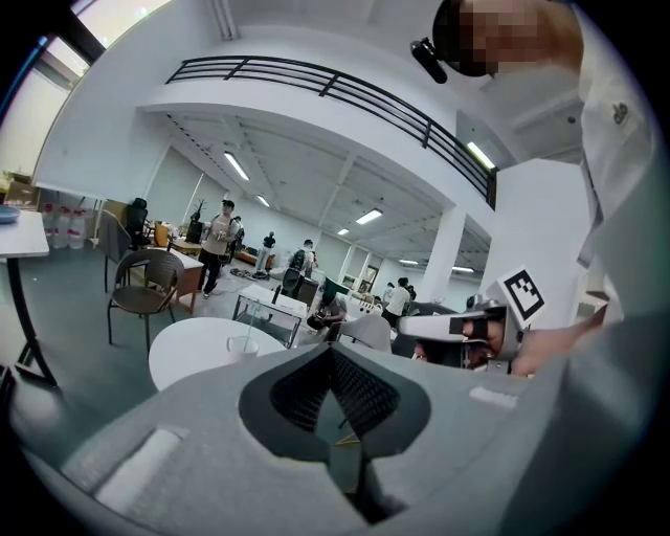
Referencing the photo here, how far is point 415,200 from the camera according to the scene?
2.438m

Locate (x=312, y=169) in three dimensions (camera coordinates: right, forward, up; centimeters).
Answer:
(-36.6, 272.0, 180.9)

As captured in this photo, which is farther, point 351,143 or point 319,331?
point 319,331

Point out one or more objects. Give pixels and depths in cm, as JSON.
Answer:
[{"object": "cup", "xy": [242, 344], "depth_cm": 44.2}]

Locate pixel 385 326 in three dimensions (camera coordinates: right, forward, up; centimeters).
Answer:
(47.6, 130.2, -54.7)

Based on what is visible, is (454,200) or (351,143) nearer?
(351,143)

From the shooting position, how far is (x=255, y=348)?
1.454 ft

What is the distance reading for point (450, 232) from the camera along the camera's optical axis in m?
1.712

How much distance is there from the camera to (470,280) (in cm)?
379.3

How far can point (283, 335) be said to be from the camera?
165.8 cm

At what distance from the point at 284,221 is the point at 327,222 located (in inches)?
55.29

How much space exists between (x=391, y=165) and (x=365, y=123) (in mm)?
584

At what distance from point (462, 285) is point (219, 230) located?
6117 millimetres

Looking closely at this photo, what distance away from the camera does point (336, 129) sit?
1.380m

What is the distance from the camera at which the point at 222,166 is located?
3787mm

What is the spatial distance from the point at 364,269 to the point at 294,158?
142.88 inches

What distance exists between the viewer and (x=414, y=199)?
7.937 feet

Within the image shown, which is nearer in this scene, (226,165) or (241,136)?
(241,136)
